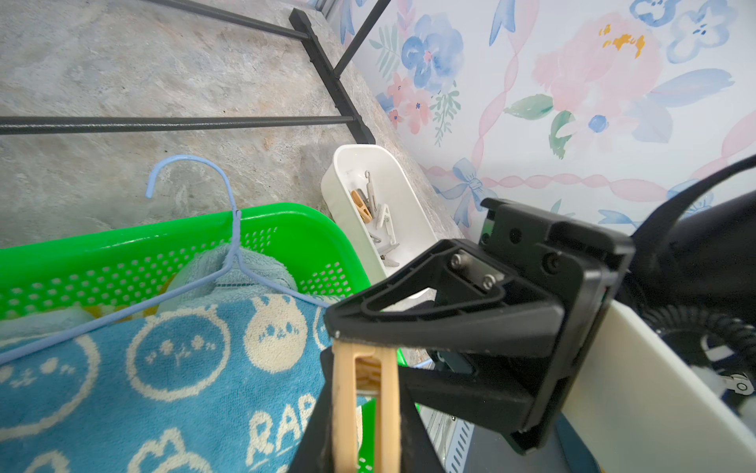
Q: If something struck the pale teal towel @ (245, 267) on its left as seen in the photo, would the pale teal towel @ (245, 267) move toward the middle or the edge of the frame?
A) the edge B) the middle
A: B
Q: In which direction, left or right, would the pale teal towel @ (245, 267) travel across the frame if it were brought toward the middle?
A) left B) right
A: B
